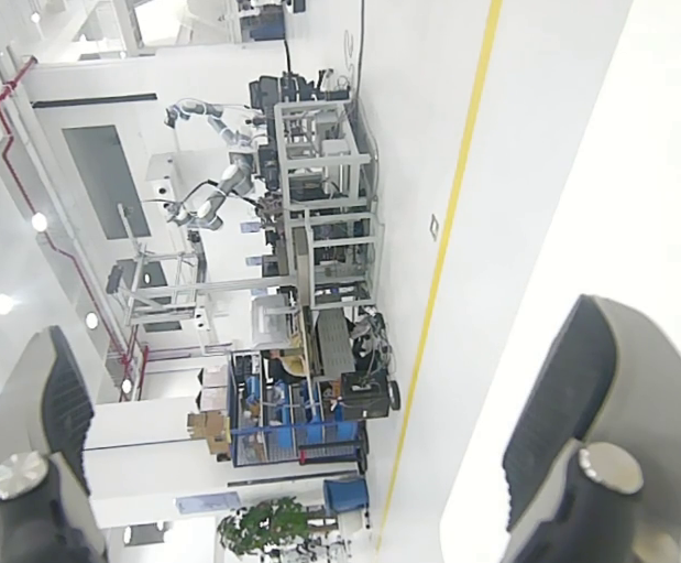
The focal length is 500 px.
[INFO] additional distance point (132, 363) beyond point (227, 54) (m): 1.13
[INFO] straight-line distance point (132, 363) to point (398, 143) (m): 4.99
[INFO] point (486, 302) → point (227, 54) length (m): 4.54
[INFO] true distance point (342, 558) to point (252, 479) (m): 1.76
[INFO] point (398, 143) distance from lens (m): 3.48
